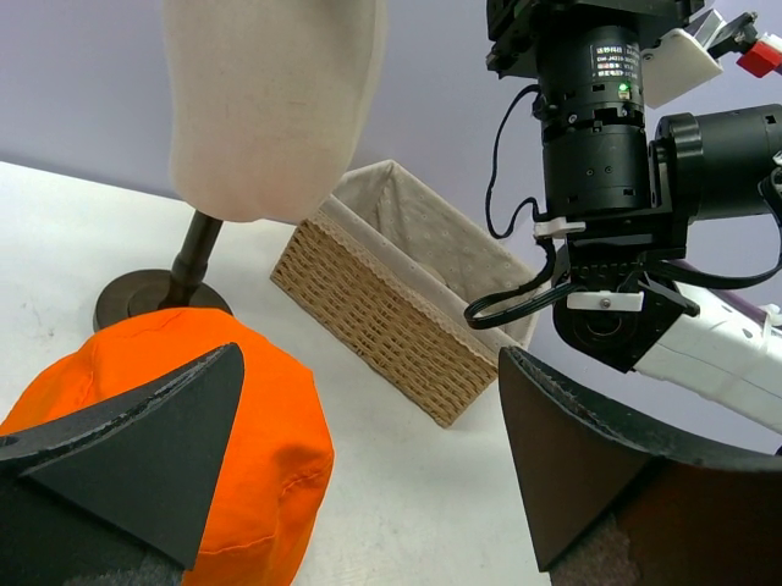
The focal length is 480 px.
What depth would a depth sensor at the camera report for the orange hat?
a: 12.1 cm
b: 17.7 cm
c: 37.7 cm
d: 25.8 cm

d

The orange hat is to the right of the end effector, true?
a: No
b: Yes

a

